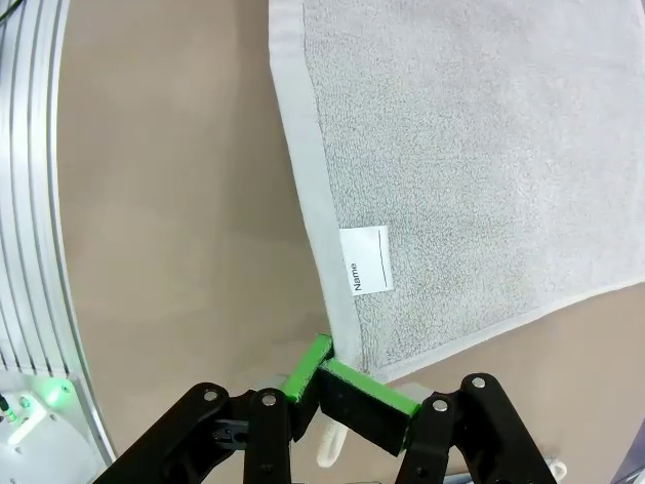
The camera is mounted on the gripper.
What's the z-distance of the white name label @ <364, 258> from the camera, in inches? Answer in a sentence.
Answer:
The range from the camera to the white name label @ <364, 258> is 8.4 inches.
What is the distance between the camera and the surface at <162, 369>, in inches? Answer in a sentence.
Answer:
The estimated depth of the surface at <162, 369> from the camera is 8.7 inches.
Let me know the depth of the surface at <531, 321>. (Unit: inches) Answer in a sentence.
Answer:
The camera depth at the surface at <531, 321> is 9.4 inches.
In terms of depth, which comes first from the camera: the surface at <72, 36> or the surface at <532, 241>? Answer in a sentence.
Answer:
Between the surface at <72, 36> and the surface at <532, 241>, the one that comes first in depth is the surface at <72, 36>.
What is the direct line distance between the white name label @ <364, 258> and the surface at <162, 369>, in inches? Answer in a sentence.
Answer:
Measured in 3D, the distance from the white name label @ <364, 258> to the surface at <162, 369> is 5.9 inches.
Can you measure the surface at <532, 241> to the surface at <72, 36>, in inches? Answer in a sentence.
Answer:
The distance of the surface at <532, 241> from the surface at <72, 36> is about 13.2 inches.
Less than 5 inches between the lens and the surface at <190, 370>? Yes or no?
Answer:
no
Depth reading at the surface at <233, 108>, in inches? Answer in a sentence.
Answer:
The surface at <233, 108> lies at roughly 7.6 inches from the camera.
